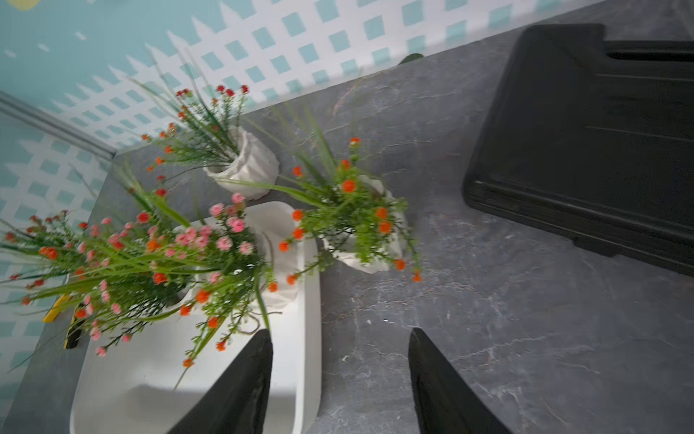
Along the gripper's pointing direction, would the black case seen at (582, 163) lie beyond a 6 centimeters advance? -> Yep
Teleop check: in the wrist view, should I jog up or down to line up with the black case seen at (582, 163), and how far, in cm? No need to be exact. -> Up 3 centimeters
